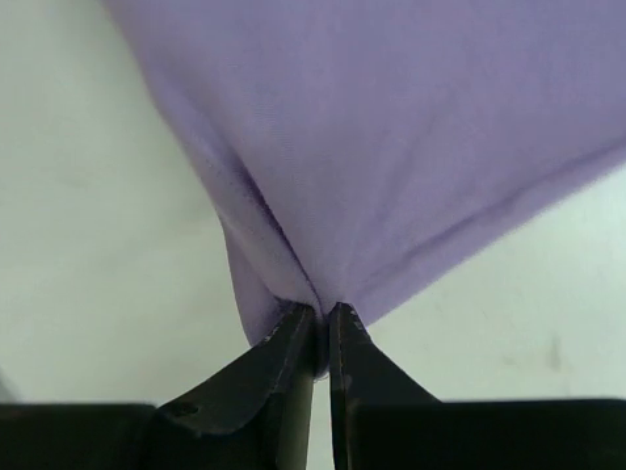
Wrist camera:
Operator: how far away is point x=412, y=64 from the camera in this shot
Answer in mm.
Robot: 204 mm
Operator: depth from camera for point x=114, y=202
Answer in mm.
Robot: 242 mm
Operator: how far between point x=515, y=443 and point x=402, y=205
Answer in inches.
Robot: 7.3 in
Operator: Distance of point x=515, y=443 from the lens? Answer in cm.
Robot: 3.1 cm
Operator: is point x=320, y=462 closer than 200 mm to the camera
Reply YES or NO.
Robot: NO
